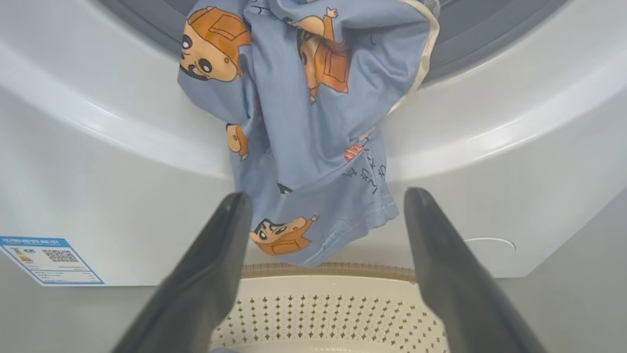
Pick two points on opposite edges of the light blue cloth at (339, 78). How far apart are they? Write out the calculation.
True size ≈ 13.6 cm
Edge pixels: (227, 131), (437, 33)
Size in pixels = √((437 - 227)² + (131 - 33)²) = 232 px
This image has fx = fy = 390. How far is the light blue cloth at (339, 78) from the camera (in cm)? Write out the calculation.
Distance = focal length × true size / size in pixels = 390 × 13.6 / 232 = 22.9 cm
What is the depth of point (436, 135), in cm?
29.7
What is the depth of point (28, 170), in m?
0.269
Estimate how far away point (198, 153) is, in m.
0.285
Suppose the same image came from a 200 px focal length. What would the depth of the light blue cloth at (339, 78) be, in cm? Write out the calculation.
Distance = focal length × true size / size in pixels = 200 × 13.6 / 232 = 11.7 cm
